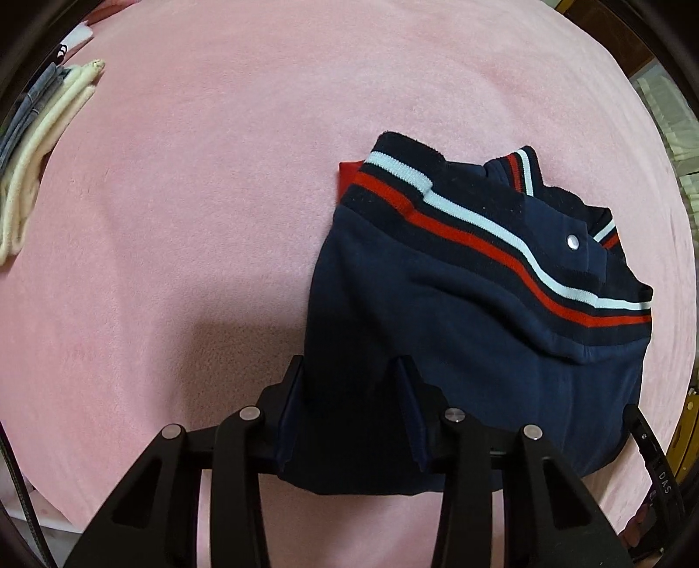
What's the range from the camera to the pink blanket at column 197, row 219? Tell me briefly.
That's 0.135m.

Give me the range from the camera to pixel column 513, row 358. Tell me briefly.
0.136m, roughly.

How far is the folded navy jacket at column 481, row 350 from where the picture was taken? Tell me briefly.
About 0.135m.

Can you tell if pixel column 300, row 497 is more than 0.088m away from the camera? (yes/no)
yes

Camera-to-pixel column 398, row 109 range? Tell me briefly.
Depth: 0.152m.

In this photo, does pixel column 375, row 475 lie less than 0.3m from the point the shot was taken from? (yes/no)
yes

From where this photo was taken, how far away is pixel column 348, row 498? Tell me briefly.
Maybe 0.127m.

